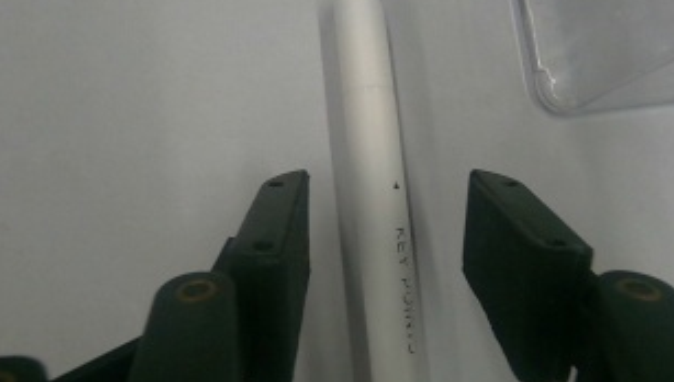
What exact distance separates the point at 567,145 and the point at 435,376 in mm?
70

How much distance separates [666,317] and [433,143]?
7.3 cm

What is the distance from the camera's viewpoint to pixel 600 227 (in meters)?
0.128

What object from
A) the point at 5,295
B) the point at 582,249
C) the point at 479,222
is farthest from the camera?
the point at 5,295

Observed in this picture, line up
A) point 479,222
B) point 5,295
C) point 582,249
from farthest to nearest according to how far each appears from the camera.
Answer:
point 5,295 > point 479,222 > point 582,249

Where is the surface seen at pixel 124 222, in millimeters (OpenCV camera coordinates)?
(-52, 8, 117)

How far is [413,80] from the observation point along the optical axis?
12.7 cm

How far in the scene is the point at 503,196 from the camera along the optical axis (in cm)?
8.4

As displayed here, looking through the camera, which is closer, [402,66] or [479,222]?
[479,222]

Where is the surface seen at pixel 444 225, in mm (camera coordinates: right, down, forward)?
(28, 9, 124)

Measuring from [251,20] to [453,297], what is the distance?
0.293 feet

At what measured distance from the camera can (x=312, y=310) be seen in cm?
11.9

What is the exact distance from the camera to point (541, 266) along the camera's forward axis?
0.069 m

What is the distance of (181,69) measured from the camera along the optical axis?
4.81 inches

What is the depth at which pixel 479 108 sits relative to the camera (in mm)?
128

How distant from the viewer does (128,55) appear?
0.121 metres

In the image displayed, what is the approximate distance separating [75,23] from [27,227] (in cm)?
5.3

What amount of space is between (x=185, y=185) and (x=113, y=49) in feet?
0.132

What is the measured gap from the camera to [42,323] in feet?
0.371

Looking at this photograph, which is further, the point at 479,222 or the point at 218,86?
the point at 218,86

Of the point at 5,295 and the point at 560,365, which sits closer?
the point at 560,365

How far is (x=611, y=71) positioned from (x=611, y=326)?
0.321 ft

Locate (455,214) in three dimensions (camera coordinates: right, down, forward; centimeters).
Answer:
(3.1, 0.6, 12.5)
